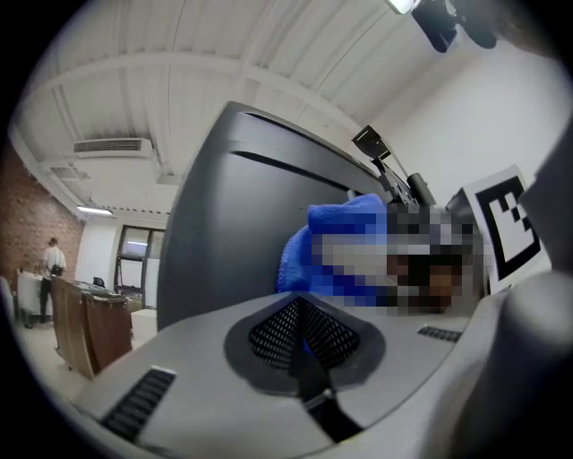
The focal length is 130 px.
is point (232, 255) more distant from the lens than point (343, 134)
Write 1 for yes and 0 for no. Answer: 0
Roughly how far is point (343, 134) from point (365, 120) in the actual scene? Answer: About 32.9 centimetres
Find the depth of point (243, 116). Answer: About 21.2 centimetres
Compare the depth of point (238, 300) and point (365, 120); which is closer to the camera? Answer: Point (238, 300)
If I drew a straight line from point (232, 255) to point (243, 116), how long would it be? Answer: About 26.1 centimetres
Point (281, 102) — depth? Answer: About 106.8 centimetres
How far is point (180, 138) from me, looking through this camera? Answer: About 119.2 centimetres
